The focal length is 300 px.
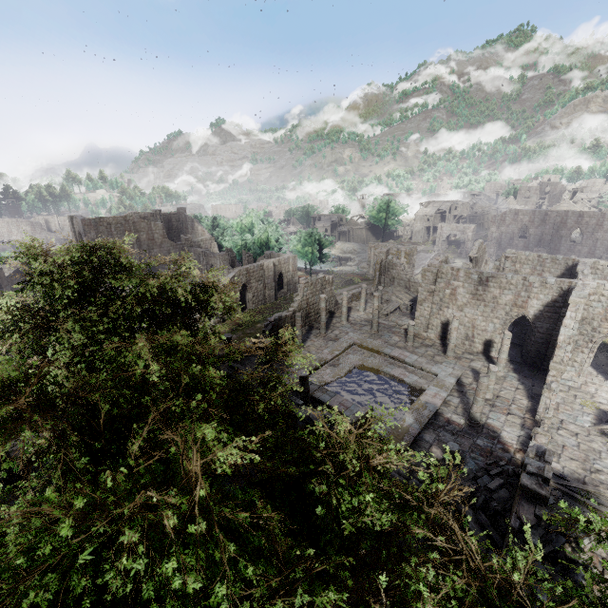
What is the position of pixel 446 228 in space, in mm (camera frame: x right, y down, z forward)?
(33462, -17794, 71625)

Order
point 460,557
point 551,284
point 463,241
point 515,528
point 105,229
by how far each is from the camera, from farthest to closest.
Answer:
point 463,241 → point 105,229 → point 551,284 → point 515,528 → point 460,557

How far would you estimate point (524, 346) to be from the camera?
2411 centimetres

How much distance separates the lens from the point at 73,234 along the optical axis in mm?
44125

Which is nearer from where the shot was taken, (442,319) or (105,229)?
(442,319)

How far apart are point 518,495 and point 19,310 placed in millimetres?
20863

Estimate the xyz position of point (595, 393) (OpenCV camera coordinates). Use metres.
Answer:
(19.38, 5.98, 20.23)

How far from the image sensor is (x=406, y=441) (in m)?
16.4

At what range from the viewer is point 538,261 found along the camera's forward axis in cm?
2928

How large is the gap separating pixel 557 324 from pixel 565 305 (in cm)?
147

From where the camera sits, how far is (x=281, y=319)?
2770 cm

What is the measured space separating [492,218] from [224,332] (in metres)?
61.6

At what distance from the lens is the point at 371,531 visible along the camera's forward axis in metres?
5.41

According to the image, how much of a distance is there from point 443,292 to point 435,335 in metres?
4.32

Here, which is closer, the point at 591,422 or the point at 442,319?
the point at 591,422

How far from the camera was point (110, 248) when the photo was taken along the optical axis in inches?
451

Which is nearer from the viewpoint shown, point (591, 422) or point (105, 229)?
point (591, 422)

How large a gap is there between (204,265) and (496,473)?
4655 centimetres

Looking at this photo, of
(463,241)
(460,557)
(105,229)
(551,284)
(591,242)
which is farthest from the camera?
(463,241)

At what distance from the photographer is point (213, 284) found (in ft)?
48.4

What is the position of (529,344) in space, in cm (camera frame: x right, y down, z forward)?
(1722, 308, 2320)

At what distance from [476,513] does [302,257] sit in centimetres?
4263

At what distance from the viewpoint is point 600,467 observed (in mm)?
15000
